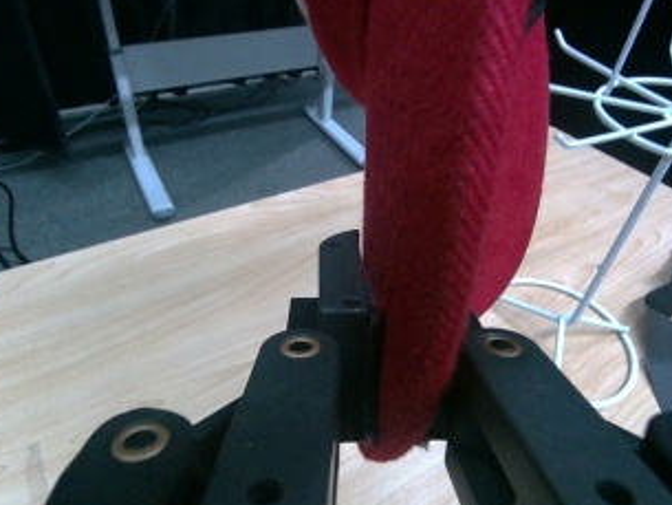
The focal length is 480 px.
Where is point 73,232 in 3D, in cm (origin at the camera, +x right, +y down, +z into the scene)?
(-76.7, -5.8, 137.3)

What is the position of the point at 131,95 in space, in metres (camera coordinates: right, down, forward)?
(-0.654, -0.499, 1.505)

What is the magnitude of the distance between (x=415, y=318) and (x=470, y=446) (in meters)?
0.02

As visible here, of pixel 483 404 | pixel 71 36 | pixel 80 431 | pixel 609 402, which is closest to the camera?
pixel 483 404

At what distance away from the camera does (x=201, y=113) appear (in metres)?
1.97

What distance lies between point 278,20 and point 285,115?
1.241ft

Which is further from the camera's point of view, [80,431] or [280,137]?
[280,137]

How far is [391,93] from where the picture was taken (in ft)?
0.22

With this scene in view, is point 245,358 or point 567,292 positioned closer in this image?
point 245,358

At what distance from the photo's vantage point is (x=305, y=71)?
7.341 feet

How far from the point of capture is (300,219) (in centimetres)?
50.4

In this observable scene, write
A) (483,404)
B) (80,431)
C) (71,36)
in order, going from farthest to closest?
(71,36)
(80,431)
(483,404)

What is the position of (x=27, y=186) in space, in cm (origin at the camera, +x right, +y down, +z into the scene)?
(-100.9, -21.6, 153.0)

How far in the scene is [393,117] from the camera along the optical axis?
0.07 meters

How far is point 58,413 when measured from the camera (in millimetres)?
320

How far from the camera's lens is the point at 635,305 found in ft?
1.44

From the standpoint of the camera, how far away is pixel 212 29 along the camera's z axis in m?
1.80

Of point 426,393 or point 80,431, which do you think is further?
point 80,431

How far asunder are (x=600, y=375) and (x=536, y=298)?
86 millimetres

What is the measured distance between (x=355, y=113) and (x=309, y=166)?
492 mm

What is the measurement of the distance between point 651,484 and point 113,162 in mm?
1848

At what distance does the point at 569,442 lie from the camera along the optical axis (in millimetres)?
57

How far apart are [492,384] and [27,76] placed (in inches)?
63.02
